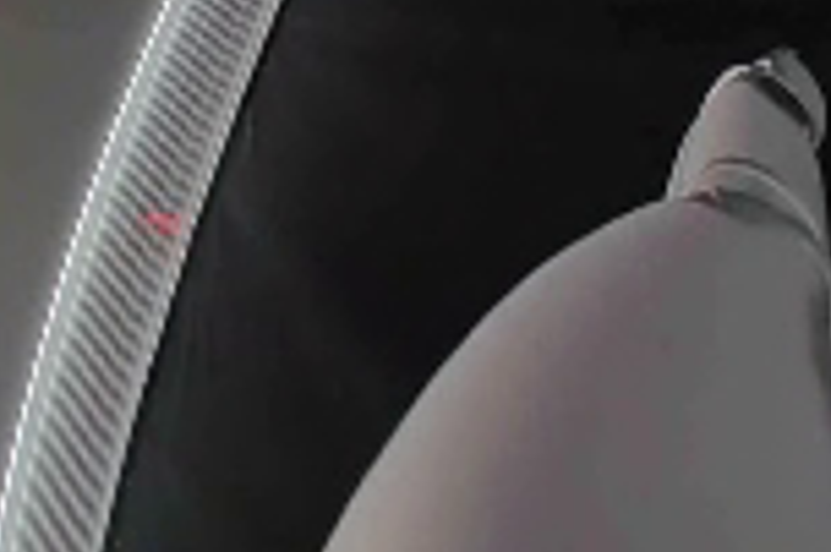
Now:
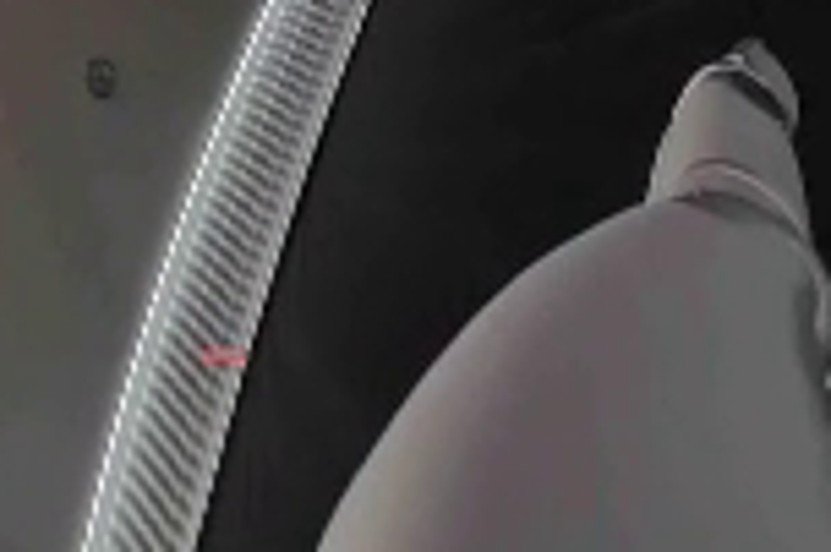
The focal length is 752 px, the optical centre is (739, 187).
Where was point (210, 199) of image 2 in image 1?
[164, 62]
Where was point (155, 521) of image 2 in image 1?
[96, 390]
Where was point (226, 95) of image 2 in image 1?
out of view
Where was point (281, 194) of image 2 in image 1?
[237, 61]
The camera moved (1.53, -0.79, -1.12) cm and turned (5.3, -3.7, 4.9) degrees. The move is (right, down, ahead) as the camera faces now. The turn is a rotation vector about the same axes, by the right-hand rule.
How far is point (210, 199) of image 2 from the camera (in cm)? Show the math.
Match in image 1: (164, 62)
Lens distortion: too large to triangulate
Depth ≈ 123.1 cm
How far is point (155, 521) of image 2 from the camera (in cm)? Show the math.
Match in image 1: (96, 390)
Lens distortion: too large to triangulate
Depth ≈ 100.8 cm
